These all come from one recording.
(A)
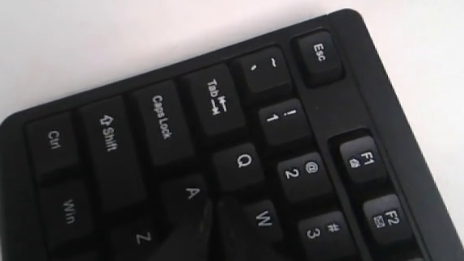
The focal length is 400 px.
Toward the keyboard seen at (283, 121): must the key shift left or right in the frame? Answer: Right
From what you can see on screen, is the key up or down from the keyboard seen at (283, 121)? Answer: Down
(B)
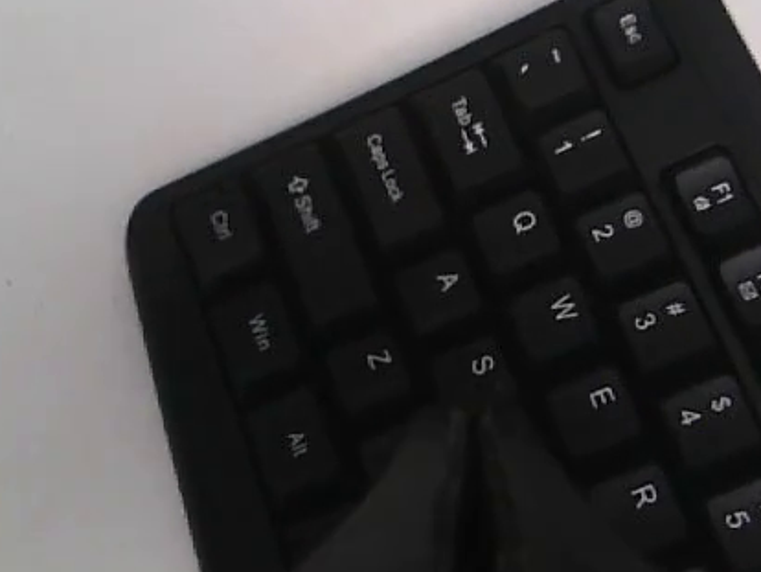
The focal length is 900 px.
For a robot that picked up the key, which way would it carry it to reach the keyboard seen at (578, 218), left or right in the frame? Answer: Right
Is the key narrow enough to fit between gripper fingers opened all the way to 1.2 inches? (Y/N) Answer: Y
